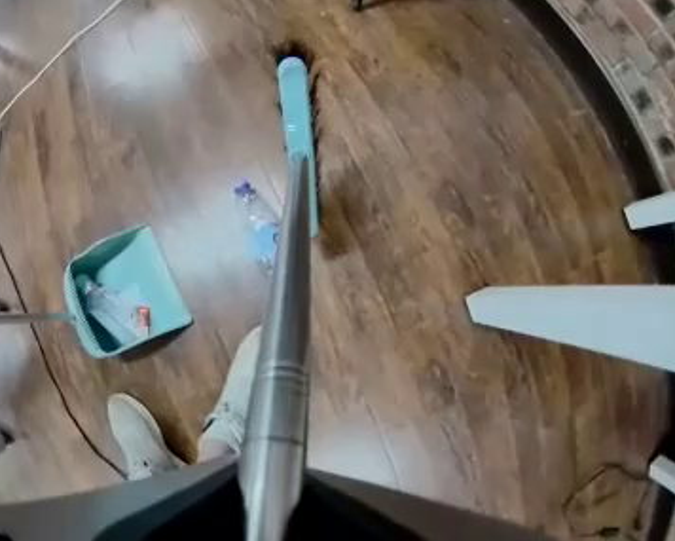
distance from camera to pixel column 429, row 403? Measure in millimetres. No need to be exact. Answer in JSON. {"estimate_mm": 540}
Is the distance from the camera to the dustpan at pixel column 122, row 291 smaller than the distance from the camera to pixel column 325, row 488? Answer in JSON. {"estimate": false}
How much distance separates the camera from pixel column 129, row 181? Measure in millimetres. No need to be exact. Answer in JSON. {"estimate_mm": 549}
Let me know whether pixel column 84, row 458 is farther from the camera than 200 mm. Answer in JSON. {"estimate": true}
Is the camera more than 240 mm away from pixel column 473, row 293? Answer in JSON. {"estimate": true}
i need the depth for pixel column 59, row 204
Measure in millimetres. No need to be exact. Answer in JSON. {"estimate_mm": 537}
